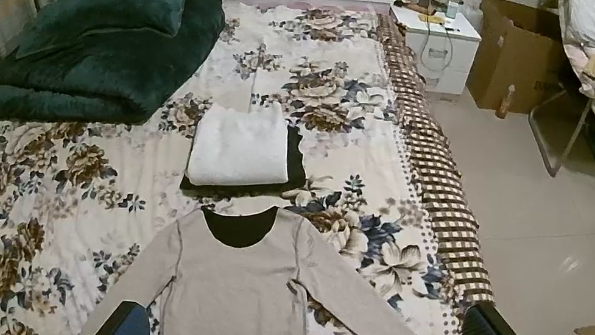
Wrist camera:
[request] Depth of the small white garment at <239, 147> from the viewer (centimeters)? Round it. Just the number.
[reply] 91
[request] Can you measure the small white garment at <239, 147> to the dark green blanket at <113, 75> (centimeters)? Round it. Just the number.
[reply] 52
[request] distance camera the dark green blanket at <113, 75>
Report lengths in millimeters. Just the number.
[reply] 1019
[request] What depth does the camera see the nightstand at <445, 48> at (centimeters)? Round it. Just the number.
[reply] 166
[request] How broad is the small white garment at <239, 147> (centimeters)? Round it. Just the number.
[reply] 24
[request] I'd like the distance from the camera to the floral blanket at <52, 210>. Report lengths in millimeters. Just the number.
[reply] 861
